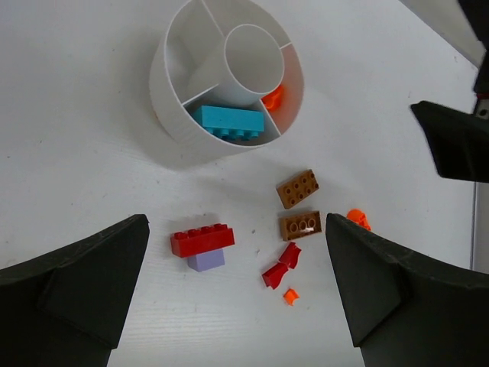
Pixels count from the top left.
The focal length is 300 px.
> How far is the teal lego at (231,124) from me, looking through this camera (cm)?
The camera is 27.8 centimeters from the teal lego at (231,124).
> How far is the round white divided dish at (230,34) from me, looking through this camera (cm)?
The camera is 25.1 centimeters from the round white divided dish at (230,34).
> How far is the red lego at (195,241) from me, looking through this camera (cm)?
The camera is 31.6 centimeters from the red lego at (195,241).
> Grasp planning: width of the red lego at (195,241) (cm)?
Around 2.6 centimeters, I'd say.
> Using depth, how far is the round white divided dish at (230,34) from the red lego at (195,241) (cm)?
Approximately 20.1 centimeters.
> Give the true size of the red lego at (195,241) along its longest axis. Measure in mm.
That's around 69 millimeters.
